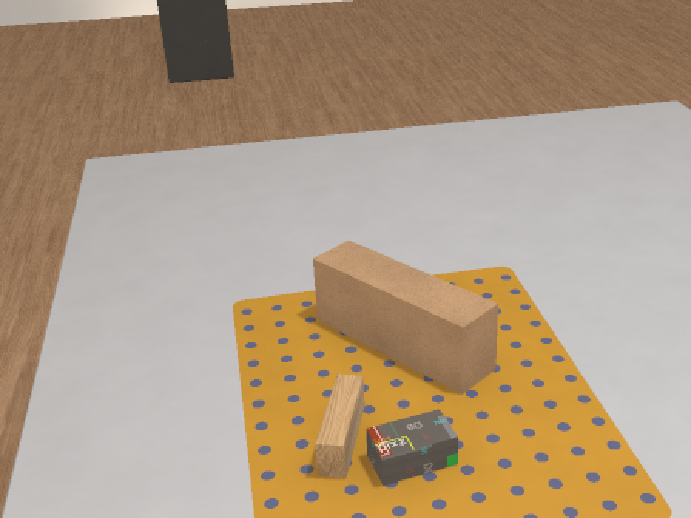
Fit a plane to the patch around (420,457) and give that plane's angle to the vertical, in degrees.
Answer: 0 degrees
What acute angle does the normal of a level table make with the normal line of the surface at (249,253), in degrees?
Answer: 0 degrees
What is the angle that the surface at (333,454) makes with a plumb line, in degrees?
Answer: 0 degrees
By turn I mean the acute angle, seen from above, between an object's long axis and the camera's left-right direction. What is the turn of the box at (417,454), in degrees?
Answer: 18 degrees
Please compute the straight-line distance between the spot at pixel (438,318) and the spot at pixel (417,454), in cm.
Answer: 15.5 centimetres
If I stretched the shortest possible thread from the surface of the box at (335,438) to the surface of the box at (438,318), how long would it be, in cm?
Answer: 8.1 centimetres
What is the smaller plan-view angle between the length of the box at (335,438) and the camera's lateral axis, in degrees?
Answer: 80 degrees
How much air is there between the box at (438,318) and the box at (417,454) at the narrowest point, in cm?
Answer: 7.0 centimetres
